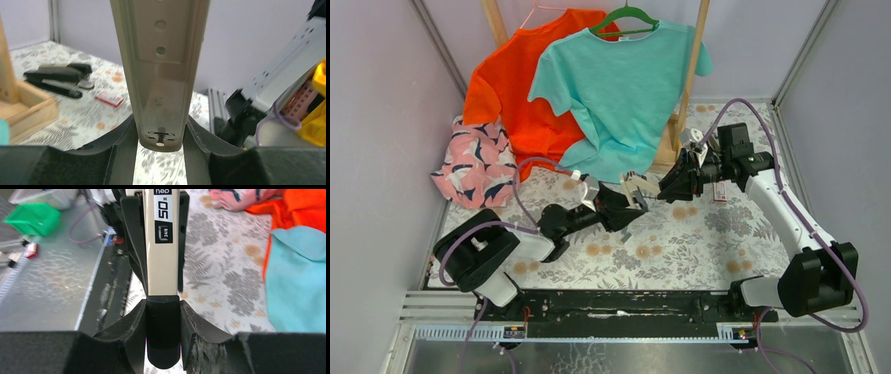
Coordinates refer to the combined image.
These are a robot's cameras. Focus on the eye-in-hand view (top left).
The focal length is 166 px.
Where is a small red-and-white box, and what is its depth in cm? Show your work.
Location: (109, 98)
Edge pixels: (98, 93), (121, 103)
Size in the image = sqrt((121 - 98)**2 + (103 - 93)**2) = 25 px
Real size ~ 7.3 cm
Distance = focal length * real size / size in the image = 166 * 7.3 / 25 = 48.5 cm
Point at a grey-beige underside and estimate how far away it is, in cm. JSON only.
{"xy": [160, 58], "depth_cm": 7.1}
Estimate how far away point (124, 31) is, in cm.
6.4
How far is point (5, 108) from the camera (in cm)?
35.3
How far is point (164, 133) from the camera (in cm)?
11.2
